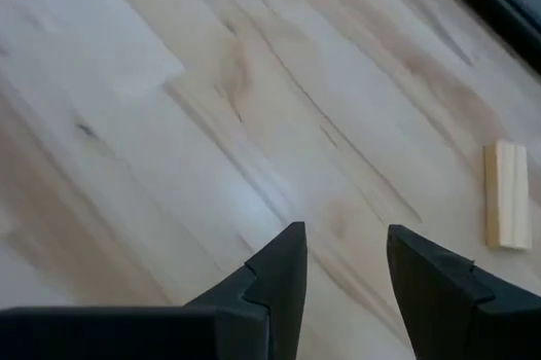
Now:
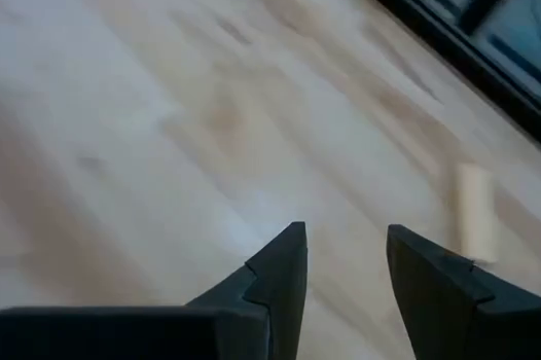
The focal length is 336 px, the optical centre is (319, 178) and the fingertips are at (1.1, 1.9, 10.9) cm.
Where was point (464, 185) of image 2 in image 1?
[498, 164]
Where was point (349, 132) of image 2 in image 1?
[372, 100]
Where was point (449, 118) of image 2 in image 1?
[485, 87]
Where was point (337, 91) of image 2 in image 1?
[360, 51]
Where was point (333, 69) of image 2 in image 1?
[355, 25]
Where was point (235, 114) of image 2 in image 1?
[243, 76]
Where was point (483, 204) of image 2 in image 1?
[519, 185]
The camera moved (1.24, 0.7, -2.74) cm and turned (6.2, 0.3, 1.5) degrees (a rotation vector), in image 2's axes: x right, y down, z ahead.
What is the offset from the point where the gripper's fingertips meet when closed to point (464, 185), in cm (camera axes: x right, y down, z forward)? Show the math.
Match in image 1: (498, 164)
Lens distortion: small
With the camera's turn undone = (498, 164) rotated by (-6.2, -0.3, -1.5) degrees = (496, 196)
Parallax in x = 496 - 464 = 32 px
Pixels from centre = 496 - 319 = 177 px
Depth = (focal length × move right - pixels from centre × move ahead) / parallax = (336 × 1.24 - 177 × (-2.74)) / 32 = (416.64 - (-484.98)) / 32 = 901.62 / 32 = 28.2 cm
Right of the camera = (x - centre x) × depth / focal length = (464 - 319) × 28.2 / 336 = 12.2 cm
Down from the camera = (y - centre y) × depth / focal length = (185 - 178) × 28.2 / 336 = 0.6 cm
Offset = (right, down, depth) - fingertips = (12.2, 0.6, 28.2) - (1.1, 1.9, 10.9) = (11.1, -1.3, 17.3) cm
Would closing now pinch that exact spot? no
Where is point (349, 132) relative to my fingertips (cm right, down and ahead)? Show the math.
Match in image 1: (372, 100)
Lens distortion: small
With the camera's turn undone = (372, 100) rotated by (-6.2, -0.3, -1.5) degrees = (368, 136)
Parallax in x = 368 - 349 = 19 px
Pixels from centre = 368 - 319 = 49 px
Depth = (focal length × move right - pixels from centre × move ahead) / parallax = (336 × 1.24 - 49 × (-2.74)) / 19 = (416.64 - (-134.26)) / 19 = 550.9 / 19 = 29.0 cm
Right of the camera = (x - centre x) × depth / focal length = (349 - 319) × 29.0 / 336 = 2.6 cm
Down from the camera = (y - centre y) × depth / focal length = (132 - 178) × 29.0 / 336 = -4.0 cm
Offset = (right, down, depth) - fingertips = (2.6, -4.0, 29.0) - (1.1, 1.9, 10.9) = (1.5, -5.9, 18.1) cm
Would closing now pinch that exact spot? no
